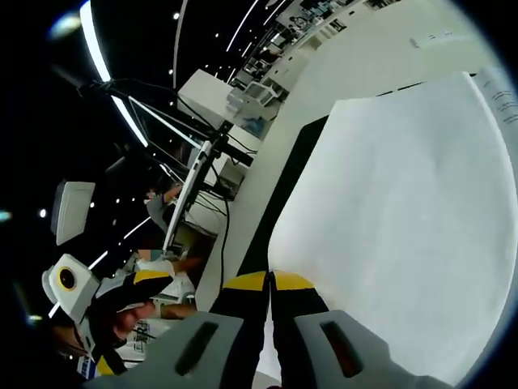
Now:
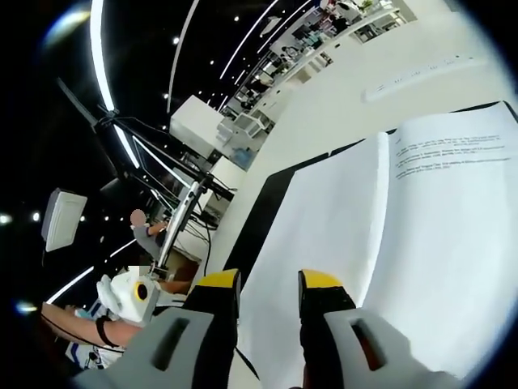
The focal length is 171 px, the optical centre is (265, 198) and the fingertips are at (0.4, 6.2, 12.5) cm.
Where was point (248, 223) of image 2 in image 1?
[280, 183]
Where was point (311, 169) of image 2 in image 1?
[360, 107]
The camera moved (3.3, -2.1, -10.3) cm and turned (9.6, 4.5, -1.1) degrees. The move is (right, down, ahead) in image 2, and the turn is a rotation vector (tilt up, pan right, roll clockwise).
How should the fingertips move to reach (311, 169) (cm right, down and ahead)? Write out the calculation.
Same point in image 1: (360, 107)
Lens distortion: too large to triangulate
Depth ≈ 26.9 cm
Right of the camera ≈ 7.4 cm
Down from the camera ≈ -4.6 cm
From the fingertips = (right, down, depth) - fingertips = (7.4, -4.6, 26.9) - (0.4, 6.2, 12.5) = (7.0, -10.8, 14.4) cm
Would the fingertips close on that exact spot? no
